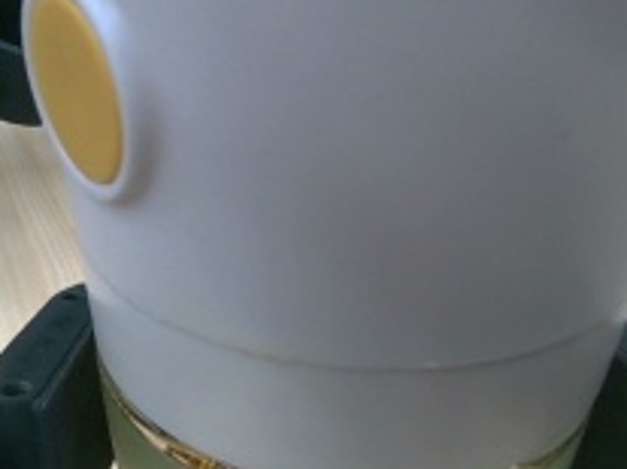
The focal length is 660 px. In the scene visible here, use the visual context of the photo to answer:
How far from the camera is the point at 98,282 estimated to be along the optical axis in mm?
65

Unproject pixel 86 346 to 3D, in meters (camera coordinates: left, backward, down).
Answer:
(0.028, -0.080, 0.014)

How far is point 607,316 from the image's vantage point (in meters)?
0.065

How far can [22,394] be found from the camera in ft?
0.219

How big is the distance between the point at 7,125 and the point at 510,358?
1.419 feet

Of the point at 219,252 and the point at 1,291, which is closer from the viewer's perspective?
the point at 219,252

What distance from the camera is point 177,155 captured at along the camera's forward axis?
0.050 meters

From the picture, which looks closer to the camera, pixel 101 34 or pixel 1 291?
pixel 101 34

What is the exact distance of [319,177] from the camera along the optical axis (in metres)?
0.047

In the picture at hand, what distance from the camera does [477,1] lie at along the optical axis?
0.139 ft

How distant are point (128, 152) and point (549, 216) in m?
0.033

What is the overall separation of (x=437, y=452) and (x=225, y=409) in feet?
0.066

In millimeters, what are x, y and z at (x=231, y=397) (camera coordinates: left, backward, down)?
(7, -58, 15)

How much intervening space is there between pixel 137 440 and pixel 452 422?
0.034 metres

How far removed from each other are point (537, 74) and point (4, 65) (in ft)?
0.912

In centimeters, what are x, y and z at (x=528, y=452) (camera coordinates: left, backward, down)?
(-2.2, -6.8, 2.2)

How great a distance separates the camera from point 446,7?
42mm

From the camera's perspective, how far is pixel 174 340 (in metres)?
0.059

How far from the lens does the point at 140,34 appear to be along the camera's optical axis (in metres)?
0.047
